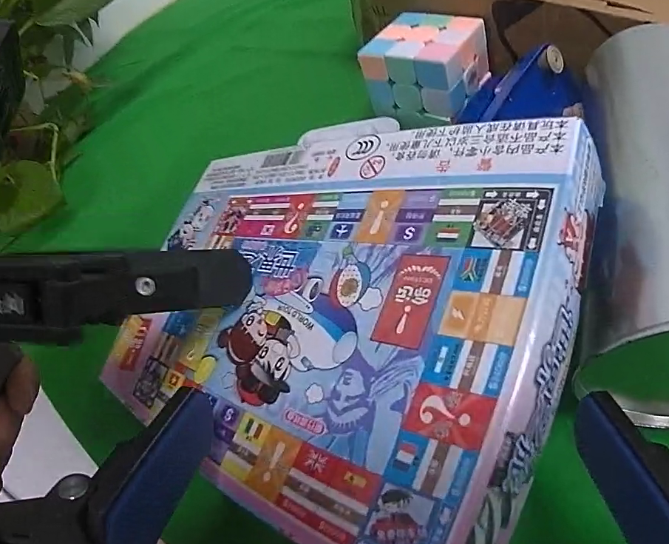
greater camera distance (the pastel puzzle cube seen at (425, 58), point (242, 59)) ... Point (242, 59)
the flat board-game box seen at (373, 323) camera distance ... 0.116 metres
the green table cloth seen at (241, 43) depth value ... 0.448 metres
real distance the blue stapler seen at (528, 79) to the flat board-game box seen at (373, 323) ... 0.153 metres
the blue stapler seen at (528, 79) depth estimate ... 0.189 metres
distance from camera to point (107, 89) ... 0.500 metres
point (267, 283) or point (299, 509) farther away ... Point (267, 283)
